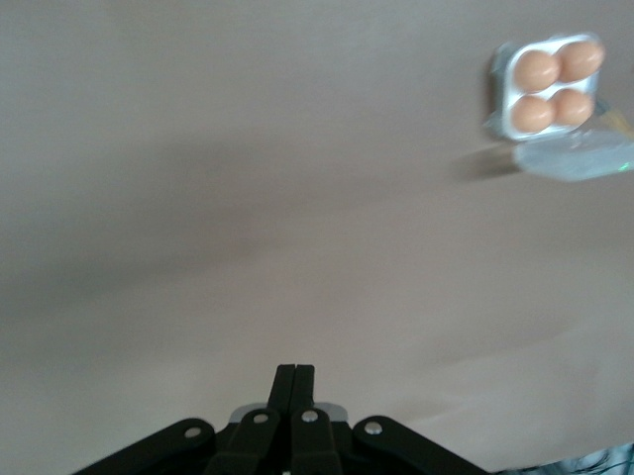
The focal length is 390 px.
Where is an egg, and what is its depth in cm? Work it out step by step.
Pixel: (538, 68)
Edges: (514, 70), (560, 70)
Size in the image = 560 - 514 = 46 px
True size ~ 4.6 cm
Depth = focal length * true size / size in the image = 390 * 4.6 / 46 = 39.0 cm
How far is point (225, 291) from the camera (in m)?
0.50
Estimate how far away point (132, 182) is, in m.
0.43
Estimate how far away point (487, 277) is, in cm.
55.0
